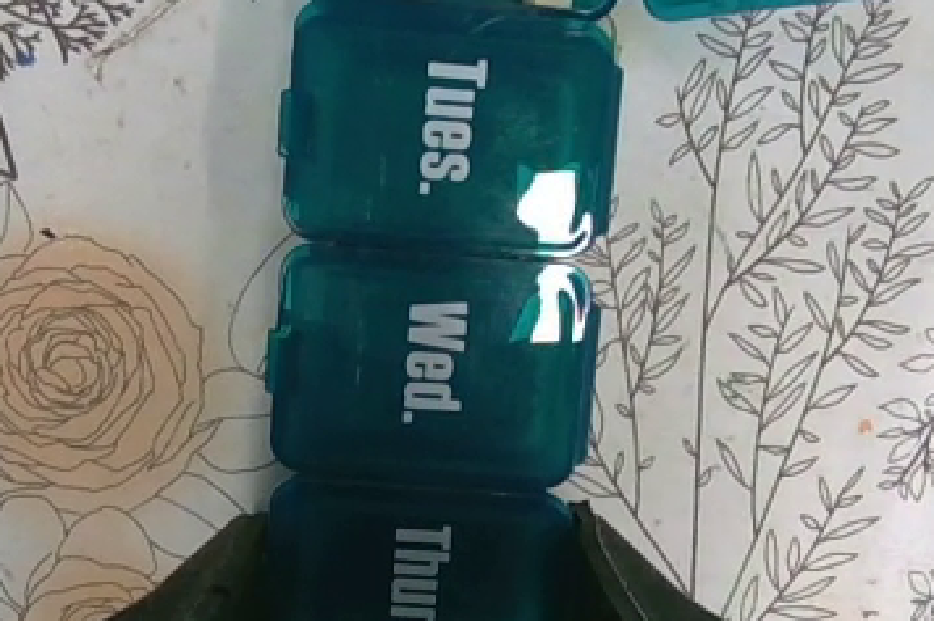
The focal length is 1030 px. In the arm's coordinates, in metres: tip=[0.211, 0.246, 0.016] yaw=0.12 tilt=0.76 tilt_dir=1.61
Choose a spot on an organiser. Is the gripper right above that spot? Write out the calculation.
Organiser: pixel (434, 368)
Spot straight below the gripper: (419, 536)
Gap right in the picture ≈ 0.001 m
Gap up in the picture ≈ 0.026 m
Picture right, in the arm's axes = (cos(yaw), sin(yaw)) = (cos(0.12), sin(0.12)) = (0.993, 0.120)
Picture up, in the arm's axes = (-sin(yaw), cos(yaw)) = (-0.120, 0.993)
Move = gap right × picture right + gap up × picture up = 0.001 × (0.993, 0.120) + 0.026 × (-0.120, 0.993) = (-0.002, 0.026) m
Goal = tip + move = (0.211, 0.246) + (-0.002, 0.026) = (0.209, 0.272) m
Length of the move = √((-0.002)² + 0.026²) = 0.026 m
Lined up (within 0.02 m)? 0.026 ≥ 0.02, so no
